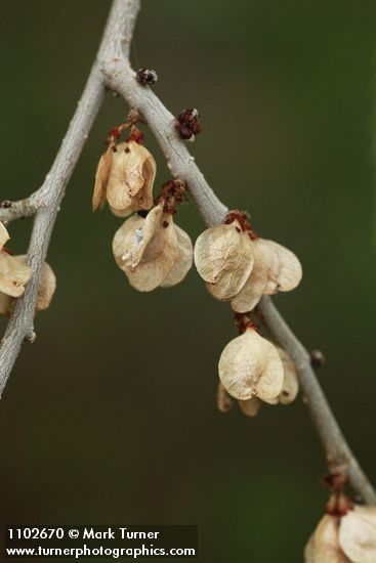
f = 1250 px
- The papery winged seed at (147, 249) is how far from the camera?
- I'd estimate 21.9 cm.
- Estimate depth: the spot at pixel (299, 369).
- The spot at pixel (299, 369) sits about 23.7 cm away.
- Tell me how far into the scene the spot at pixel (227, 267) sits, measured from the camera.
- Close to 21.6 cm.
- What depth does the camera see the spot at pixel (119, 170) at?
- 21.8 cm from the camera.
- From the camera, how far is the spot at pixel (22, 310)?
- Looks like 20.6 cm.
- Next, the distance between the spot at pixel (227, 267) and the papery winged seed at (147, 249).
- They're about 1.5 cm apart.
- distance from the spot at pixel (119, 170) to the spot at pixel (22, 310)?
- I'd say 3.1 cm.
